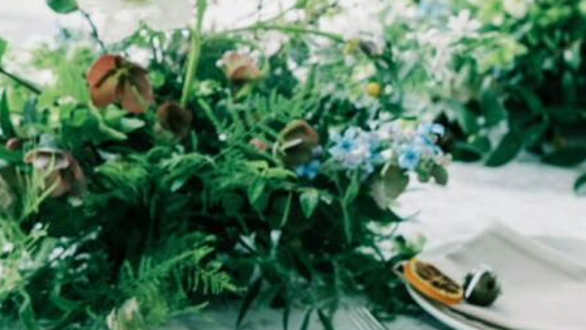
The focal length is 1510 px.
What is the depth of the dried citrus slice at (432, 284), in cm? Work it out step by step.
Edges: (404, 262), (460, 303)
True size ≈ 5.8 cm
Apparent size = √((460 - 404)² + (303 - 262)²) = 69 px
Distance = focal length × true size / apparent size = 1510 × 5.8 / 69 = 126.9 cm
